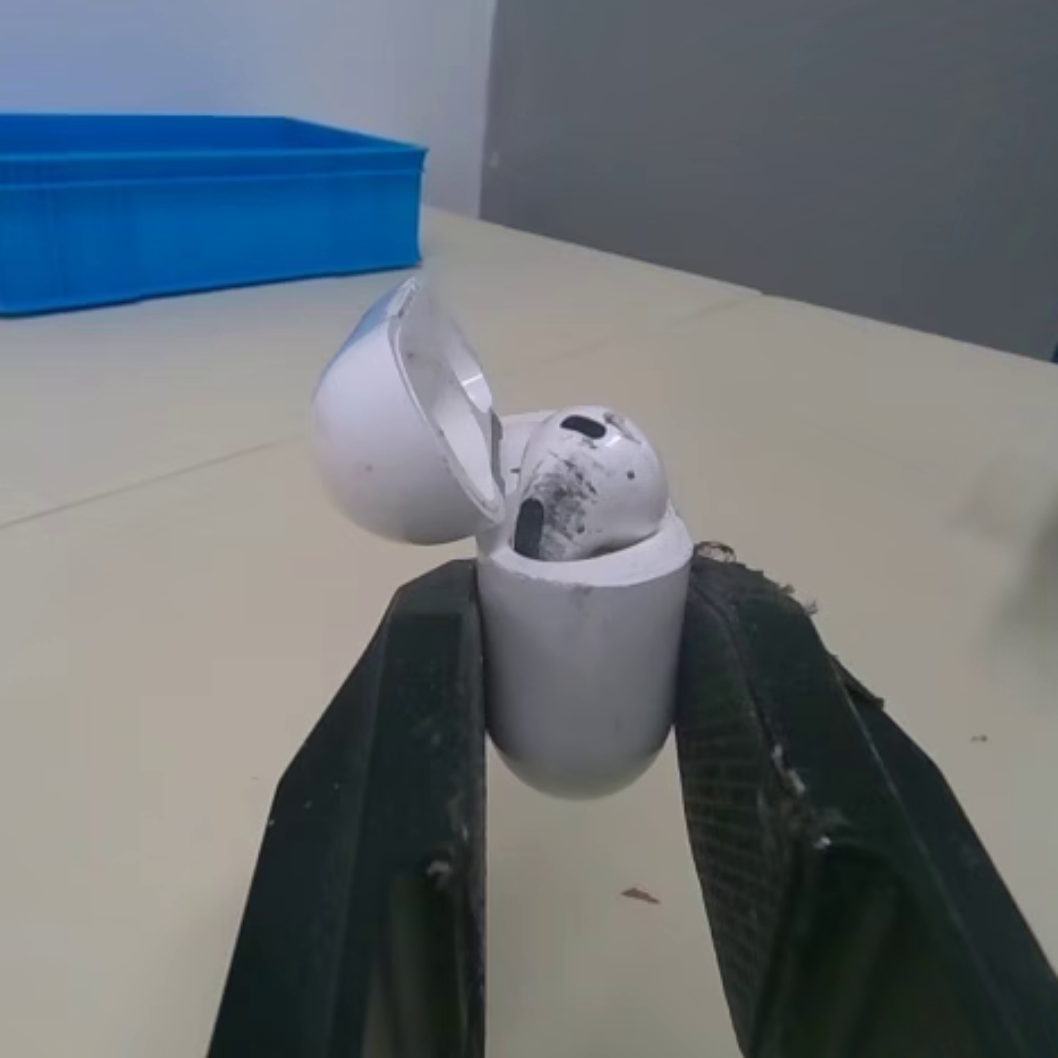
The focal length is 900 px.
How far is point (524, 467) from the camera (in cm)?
7.9
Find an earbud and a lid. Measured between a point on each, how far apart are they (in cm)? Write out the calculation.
Earbud: pixel (590, 474), depth ≈ 7.7 cm
Lid: pixel (404, 424), depth ≈ 7.5 cm
Offset across the image ≈ 1.6 cm
Depth offset = 7.7 - 7.5 = 0.2 cm
Distance = sqrt(offset across the image^2 + depth offset^2) = sqrt(1.6^2 + 0.2^2) = 1.6 cm
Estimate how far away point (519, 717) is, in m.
0.082
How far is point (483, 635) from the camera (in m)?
0.082
